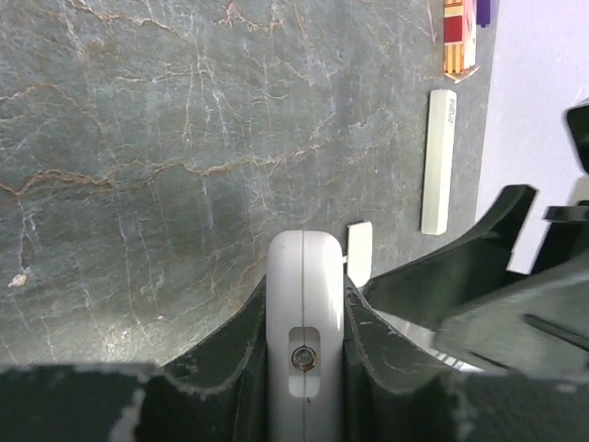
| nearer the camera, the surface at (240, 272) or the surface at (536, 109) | the surface at (240, 272) |
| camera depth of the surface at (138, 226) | 16.5 cm |
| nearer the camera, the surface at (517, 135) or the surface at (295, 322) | the surface at (295, 322) |
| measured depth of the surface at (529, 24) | 73.5 cm |
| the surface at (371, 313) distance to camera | 10.5 cm |
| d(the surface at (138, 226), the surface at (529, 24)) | 80.9 cm |
